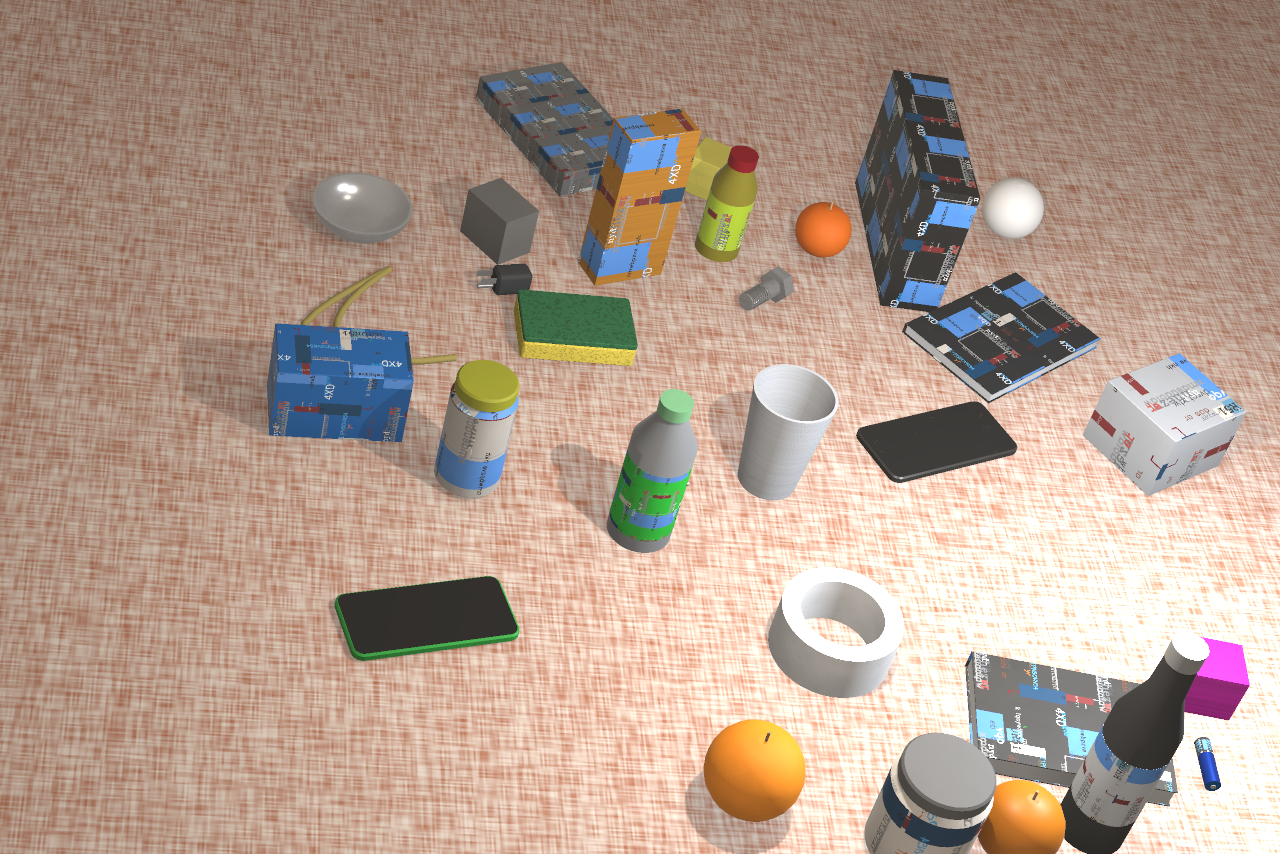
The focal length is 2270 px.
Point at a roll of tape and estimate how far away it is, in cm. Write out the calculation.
Pixel: (823, 655)
Endpoints: (777, 610), (894, 654)
Size in pixels = √((894 - 777)² + (654 - 610)²) = 125 px
Actual size ≈ 10.7 cm
Distance from the camera = focal length · actual size / size in pixels = 2270 · 10.7 / 125 = 194.3 cm
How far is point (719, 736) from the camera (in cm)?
182.5
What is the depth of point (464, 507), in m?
2.036
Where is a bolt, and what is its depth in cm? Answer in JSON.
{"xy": [768, 289], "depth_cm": 232.9}
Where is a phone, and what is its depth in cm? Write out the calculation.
Pixel: (426, 618)
Endpoints: (342, 628), (510, 607)
Size in pixels = √((510 - 342)² + (628 - 607)²) = 169 px
Actual size ≈ 14.7 cm
Distance from the camera = focal length · actual size / size in pixels = 2270 · 14.7 / 169 = 197.4 cm
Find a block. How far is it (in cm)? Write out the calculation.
Pixel: (499, 221)
Endpoints: (468, 194), (530, 248)
Size in pixels = √((530 - 468)² + (248 - 194)²) = 82 px
Actual size ≈ 8.4 cm
Distance from the camera = focal length · actual size / size in pixels = 2270 · 8.4 / 82 = 232.5 cm
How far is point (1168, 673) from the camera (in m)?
1.770
